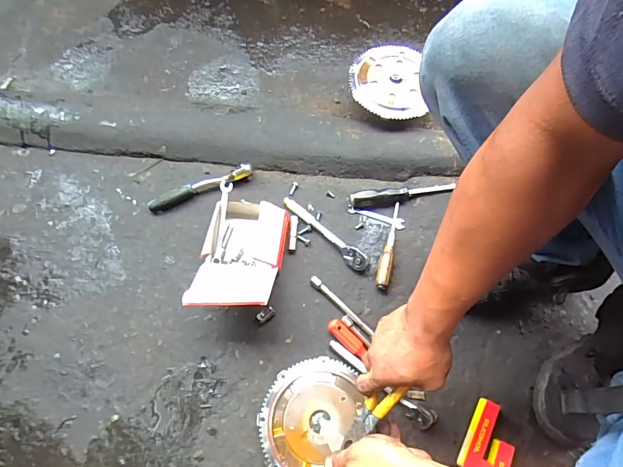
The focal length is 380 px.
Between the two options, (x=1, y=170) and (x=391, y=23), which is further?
(x=391, y=23)

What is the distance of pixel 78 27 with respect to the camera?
0.895m

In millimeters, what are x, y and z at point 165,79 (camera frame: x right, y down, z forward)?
(-316, -336, 834)

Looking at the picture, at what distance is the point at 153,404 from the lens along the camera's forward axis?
617mm

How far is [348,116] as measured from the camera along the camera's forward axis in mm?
788

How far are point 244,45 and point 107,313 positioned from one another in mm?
644

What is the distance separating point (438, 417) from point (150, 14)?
1.045 metres

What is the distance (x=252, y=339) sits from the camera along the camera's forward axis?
64.3cm

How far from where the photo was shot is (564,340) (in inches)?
25.19

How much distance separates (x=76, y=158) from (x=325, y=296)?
567mm

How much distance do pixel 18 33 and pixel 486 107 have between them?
1053 millimetres

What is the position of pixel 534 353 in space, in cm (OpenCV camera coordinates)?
(38.8, 20.8, 63.6)

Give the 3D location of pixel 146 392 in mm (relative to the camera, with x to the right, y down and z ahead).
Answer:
(-267, 259, 624)

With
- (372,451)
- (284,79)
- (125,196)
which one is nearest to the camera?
(372,451)

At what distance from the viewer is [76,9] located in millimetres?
914

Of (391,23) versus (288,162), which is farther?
(391,23)

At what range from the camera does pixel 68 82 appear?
0.841 metres

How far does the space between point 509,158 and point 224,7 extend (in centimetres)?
88.3

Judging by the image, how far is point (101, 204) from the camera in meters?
0.740

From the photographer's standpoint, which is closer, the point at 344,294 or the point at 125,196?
the point at 344,294

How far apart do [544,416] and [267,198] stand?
1.957 ft

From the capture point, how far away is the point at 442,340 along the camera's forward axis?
1.307ft

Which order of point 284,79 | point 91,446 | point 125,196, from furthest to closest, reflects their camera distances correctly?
1. point 284,79
2. point 125,196
3. point 91,446
